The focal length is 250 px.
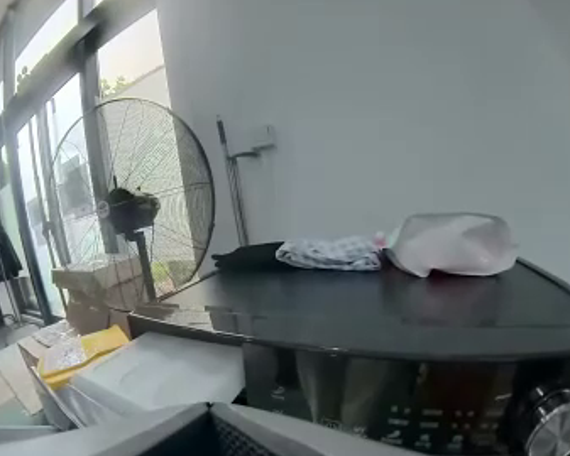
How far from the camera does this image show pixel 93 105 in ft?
5.294

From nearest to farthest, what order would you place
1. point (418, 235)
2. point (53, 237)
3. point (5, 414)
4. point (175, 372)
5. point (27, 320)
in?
point (175, 372) → point (418, 235) → point (5, 414) → point (53, 237) → point (27, 320)

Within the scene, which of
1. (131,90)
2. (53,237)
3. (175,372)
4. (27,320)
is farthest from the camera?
(27,320)

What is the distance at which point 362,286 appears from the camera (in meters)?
0.351

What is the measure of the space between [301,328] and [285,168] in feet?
2.633

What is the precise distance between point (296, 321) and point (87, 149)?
217.3 cm

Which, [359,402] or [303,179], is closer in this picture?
[359,402]

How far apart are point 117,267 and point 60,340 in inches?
20.78

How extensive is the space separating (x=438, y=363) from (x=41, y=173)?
311.5 centimetres

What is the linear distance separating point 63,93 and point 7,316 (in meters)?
3.282

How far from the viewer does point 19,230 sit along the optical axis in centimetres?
203.1

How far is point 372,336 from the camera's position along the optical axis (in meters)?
0.212

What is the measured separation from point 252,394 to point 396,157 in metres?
0.872

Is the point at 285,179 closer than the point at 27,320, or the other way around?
the point at 285,179

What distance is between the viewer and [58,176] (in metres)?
1.819

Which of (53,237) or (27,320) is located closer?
(53,237)

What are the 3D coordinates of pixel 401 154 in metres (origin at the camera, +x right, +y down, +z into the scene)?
(0.393, -0.250, 0.877)

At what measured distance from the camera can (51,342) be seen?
88.2 cm

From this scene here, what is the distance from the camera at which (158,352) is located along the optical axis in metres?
0.267

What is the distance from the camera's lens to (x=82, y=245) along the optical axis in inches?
71.81

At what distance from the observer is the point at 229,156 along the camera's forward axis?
1001 millimetres

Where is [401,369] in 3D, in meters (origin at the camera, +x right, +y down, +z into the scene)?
(0.095, 0.102, 0.178)

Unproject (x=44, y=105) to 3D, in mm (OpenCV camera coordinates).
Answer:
(-2227, -1390, 1779)
